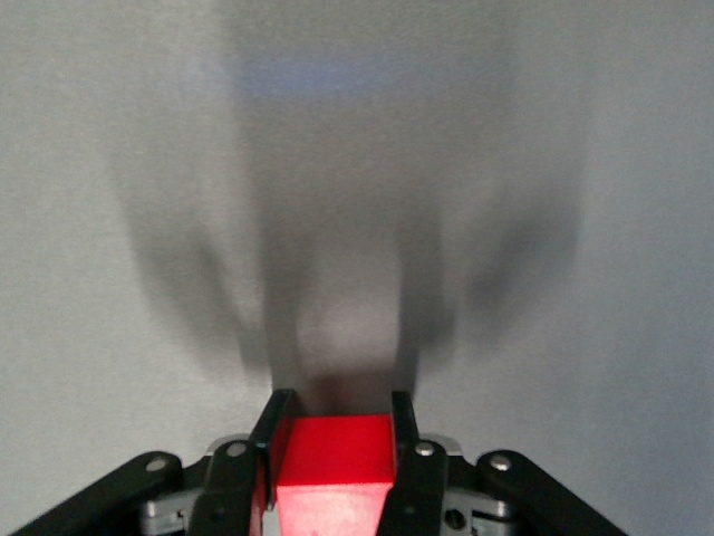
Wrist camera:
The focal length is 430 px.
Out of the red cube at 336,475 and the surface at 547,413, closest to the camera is the red cube at 336,475.
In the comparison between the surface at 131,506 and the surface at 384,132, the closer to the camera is the surface at 131,506.
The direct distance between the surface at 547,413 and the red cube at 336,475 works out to 9.0cm.
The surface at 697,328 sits 16.1cm from the camera.
